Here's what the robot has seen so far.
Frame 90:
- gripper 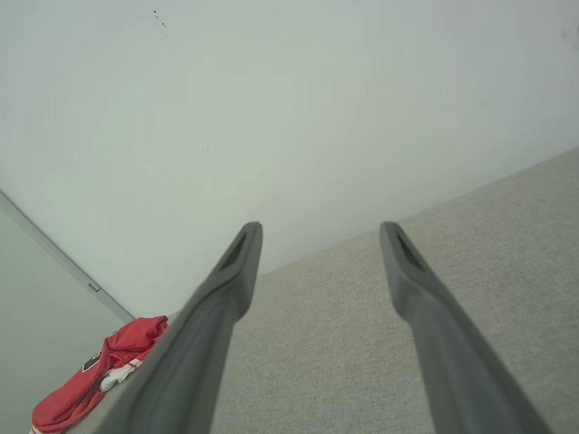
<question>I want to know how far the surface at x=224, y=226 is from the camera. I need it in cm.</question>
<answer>~76.6 cm</answer>
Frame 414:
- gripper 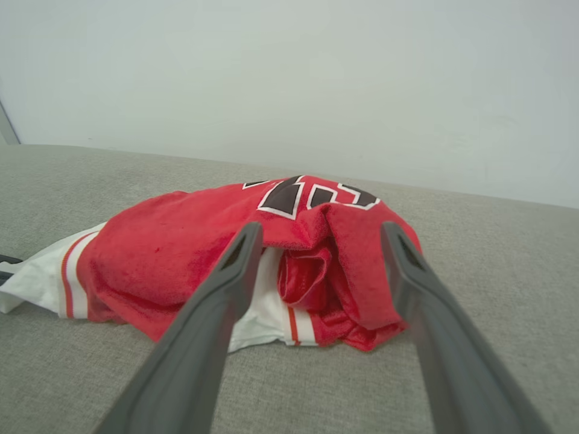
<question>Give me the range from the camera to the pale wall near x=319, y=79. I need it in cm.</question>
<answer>~52.1 cm</answer>
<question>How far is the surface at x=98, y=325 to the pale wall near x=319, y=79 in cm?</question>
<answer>~48.5 cm</answer>
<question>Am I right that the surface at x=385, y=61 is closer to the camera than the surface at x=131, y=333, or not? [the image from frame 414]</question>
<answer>no</answer>
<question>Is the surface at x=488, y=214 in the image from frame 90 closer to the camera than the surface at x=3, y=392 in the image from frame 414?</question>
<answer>no</answer>
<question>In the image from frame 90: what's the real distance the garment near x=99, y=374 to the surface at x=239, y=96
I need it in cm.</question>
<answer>~57.5 cm</answer>
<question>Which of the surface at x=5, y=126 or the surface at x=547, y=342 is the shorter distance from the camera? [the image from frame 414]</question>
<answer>the surface at x=547, y=342</answer>
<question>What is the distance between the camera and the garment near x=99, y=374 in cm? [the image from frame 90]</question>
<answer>~53.3 cm</answer>
